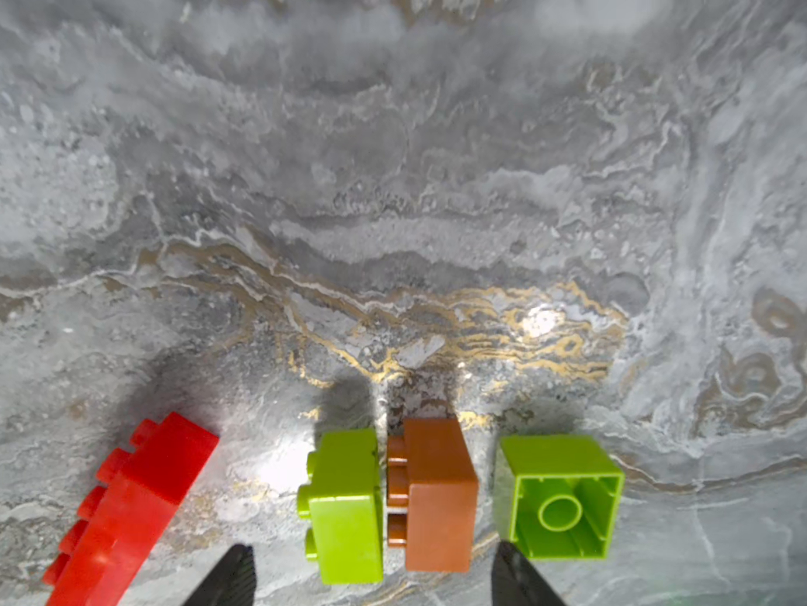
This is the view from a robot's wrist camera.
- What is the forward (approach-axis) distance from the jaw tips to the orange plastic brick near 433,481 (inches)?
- Something like 0.8 inches.
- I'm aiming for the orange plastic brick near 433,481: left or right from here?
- I'd say right.
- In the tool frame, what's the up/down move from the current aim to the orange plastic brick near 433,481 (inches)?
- Moving 0.3 inches up aligns it.
